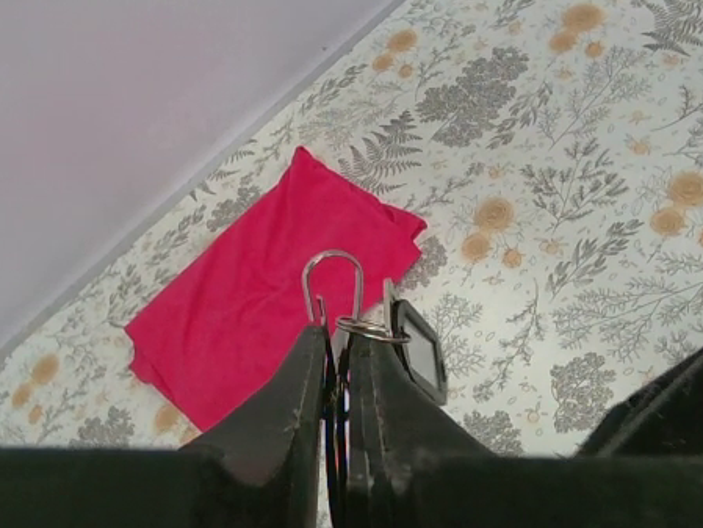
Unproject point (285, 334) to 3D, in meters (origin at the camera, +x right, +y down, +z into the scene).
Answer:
(-0.067, 0.071, 0.619)

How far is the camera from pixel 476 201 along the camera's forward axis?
0.638 m

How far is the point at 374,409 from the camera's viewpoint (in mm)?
92

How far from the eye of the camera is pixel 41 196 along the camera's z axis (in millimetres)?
712

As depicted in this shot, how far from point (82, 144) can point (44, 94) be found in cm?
7.4

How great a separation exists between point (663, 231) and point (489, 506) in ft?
1.950

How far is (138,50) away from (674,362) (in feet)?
2.056

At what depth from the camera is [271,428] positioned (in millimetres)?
84

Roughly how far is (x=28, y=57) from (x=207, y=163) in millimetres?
252

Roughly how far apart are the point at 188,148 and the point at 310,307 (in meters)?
0.331

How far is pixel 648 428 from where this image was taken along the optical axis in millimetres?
147

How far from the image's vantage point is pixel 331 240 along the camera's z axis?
0.660 meters

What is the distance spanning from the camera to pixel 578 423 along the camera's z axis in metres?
0.504

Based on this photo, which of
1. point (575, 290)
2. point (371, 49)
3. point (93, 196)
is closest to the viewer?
point (575, 290)

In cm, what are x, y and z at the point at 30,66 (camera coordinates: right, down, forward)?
(-33.1, -20.3, 62.2)

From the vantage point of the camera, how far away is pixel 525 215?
2.008 ft

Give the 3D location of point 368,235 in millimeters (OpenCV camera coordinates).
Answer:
(18, -30, 642)

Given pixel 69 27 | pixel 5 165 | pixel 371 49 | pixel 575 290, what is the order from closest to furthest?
pixel 575 290 < pixel 69 27 < pixel 5 165 < pixel 371 49

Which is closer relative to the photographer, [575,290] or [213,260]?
[575,290]

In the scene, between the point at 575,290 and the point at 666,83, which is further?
the point at 666,83

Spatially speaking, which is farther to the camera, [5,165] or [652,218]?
[5,165]

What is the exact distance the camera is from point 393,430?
3.30 inches

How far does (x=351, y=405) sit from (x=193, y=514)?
0.213ft
